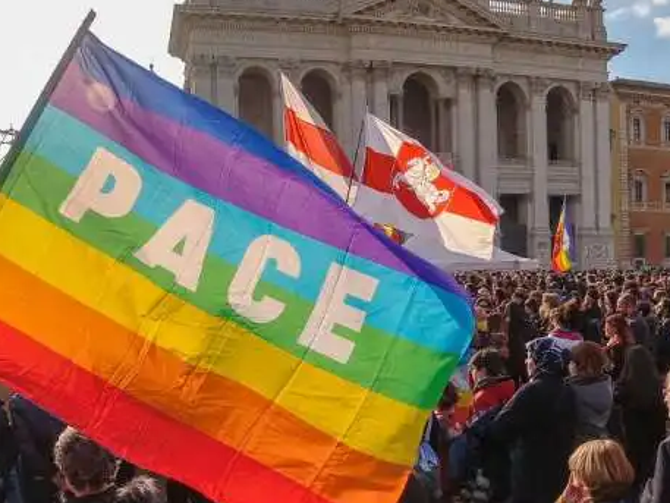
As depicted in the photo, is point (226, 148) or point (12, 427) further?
point (12, 427)

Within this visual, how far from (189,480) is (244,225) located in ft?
3.11

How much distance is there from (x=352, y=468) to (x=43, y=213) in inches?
56.4

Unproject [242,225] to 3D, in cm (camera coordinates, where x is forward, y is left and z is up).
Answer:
(359, 35, 10)

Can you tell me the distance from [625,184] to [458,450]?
49201 millimetres

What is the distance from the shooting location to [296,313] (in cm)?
355

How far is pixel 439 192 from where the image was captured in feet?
36.0

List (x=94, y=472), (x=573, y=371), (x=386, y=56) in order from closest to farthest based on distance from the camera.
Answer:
(x=94, y=472)
(x=573, y=371)
(x=386, y=56)

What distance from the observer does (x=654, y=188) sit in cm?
5348

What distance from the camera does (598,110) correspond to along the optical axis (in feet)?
151

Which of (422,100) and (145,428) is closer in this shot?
(145,428)

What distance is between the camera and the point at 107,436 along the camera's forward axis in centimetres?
329

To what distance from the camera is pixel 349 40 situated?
40152mm

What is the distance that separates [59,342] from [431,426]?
272cm

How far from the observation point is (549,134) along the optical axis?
48.1 m

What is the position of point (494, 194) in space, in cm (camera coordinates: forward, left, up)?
(4297, -727, 260)

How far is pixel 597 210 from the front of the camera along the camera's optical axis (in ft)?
150

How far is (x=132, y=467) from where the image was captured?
16.7 feet

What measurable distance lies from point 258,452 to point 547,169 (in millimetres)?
42848

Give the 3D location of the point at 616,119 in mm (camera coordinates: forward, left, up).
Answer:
(51407, -15383, 7211)

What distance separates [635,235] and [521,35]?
50.3 ft

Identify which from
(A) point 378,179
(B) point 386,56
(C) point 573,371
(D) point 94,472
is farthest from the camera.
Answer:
(B) point 386,56
